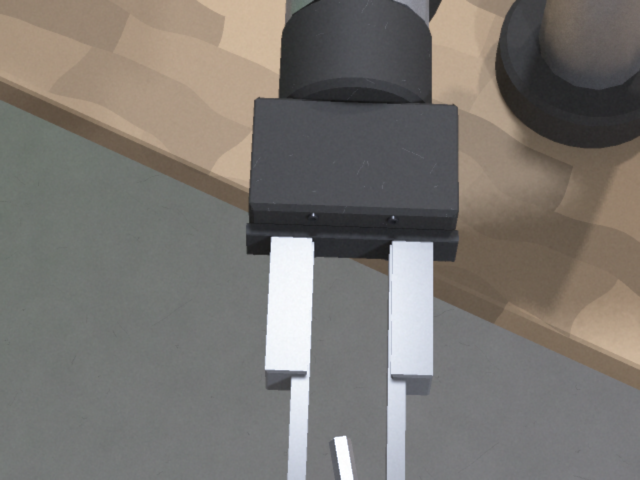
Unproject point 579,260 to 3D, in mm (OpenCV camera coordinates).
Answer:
(156, 12, 1070)

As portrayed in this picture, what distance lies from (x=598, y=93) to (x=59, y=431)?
77.1 centimetres

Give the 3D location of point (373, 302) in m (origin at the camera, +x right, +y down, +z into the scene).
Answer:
(0.052, 0.061, 1.742)

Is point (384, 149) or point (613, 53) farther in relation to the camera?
point (613, 53)

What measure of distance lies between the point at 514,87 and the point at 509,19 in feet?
0.153

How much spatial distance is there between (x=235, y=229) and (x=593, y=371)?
0.378 meters

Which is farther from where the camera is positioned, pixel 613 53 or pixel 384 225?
pixel 613 53

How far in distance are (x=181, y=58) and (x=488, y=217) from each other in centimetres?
22.1

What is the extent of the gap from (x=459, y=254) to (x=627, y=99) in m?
0.140

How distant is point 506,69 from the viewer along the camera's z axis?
109.3 cm

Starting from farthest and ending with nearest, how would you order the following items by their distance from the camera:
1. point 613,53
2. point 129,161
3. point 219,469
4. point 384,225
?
point 129,161 → point 219,469 → point 613,53 → point 384,225

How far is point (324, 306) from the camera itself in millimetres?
1738

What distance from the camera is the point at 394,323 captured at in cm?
74.3

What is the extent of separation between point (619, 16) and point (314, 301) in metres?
0.771

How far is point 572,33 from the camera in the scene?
1044 mm

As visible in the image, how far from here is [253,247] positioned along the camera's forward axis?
772 mm

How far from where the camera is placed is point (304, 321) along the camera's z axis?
0.743 meters

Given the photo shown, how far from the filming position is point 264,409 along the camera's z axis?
66.48 inches

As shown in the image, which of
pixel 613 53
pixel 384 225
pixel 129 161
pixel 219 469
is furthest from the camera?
pixel 129 161

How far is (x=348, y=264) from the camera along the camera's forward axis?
176.0cm

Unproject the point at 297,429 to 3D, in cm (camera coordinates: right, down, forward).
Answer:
(-0.9, 7.7, 72.4)

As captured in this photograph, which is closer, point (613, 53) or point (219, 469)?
point (613, 53)

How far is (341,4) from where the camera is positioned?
2.590ft
